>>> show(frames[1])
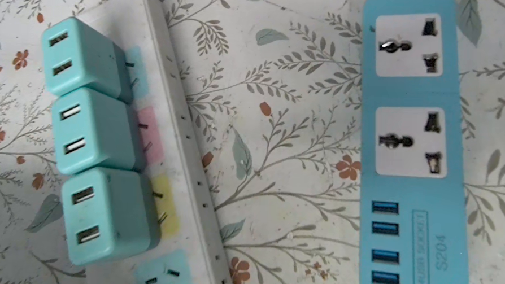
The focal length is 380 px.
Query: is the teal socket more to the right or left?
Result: Left
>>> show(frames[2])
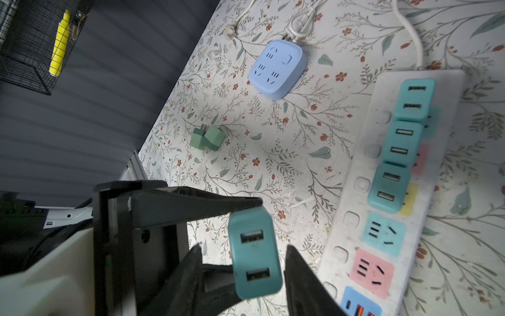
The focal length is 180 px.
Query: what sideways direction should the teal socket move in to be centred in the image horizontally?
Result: Left
